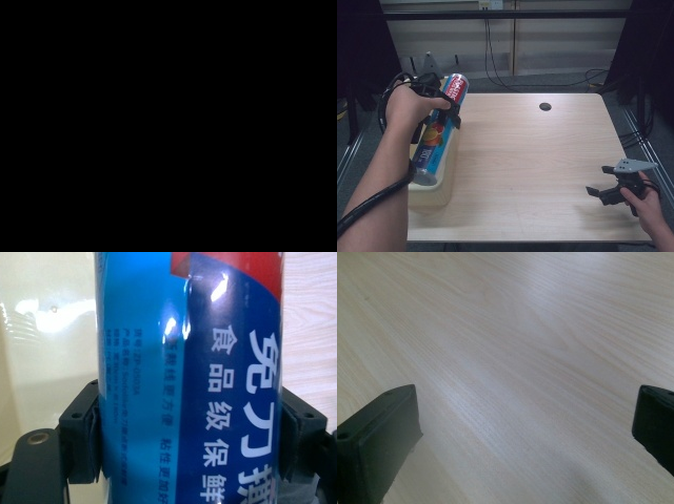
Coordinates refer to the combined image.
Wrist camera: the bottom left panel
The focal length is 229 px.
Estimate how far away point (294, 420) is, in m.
0.07
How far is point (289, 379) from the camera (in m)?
0.40
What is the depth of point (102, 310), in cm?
6.4
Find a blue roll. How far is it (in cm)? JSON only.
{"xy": [187, 378], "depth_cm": 5.6}
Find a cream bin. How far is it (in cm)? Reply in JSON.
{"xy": [14, 357], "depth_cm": 30.9}
